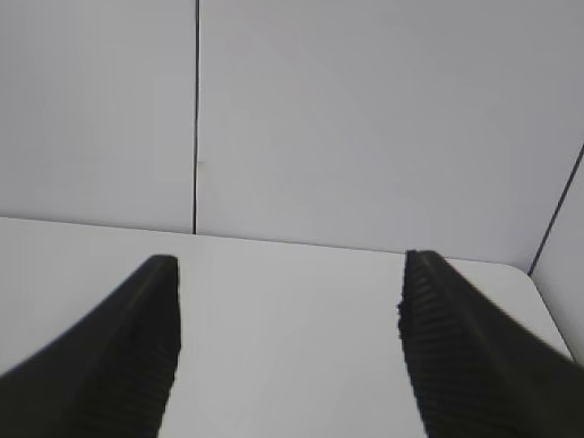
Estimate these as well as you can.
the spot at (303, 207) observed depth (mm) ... 607
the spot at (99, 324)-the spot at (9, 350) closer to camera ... spot at (99, 324)
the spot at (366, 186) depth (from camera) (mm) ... 590
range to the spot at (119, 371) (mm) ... 85
